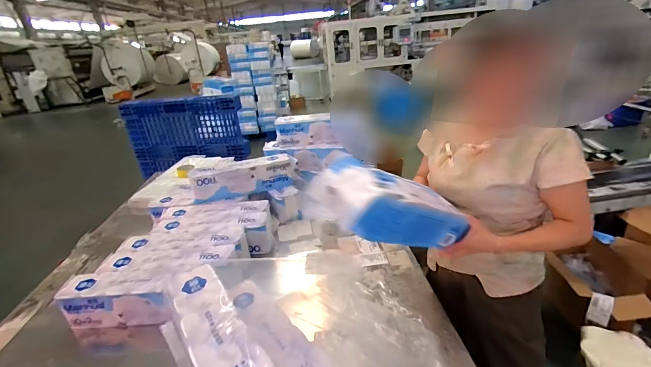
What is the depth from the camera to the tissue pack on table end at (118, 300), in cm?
102.1
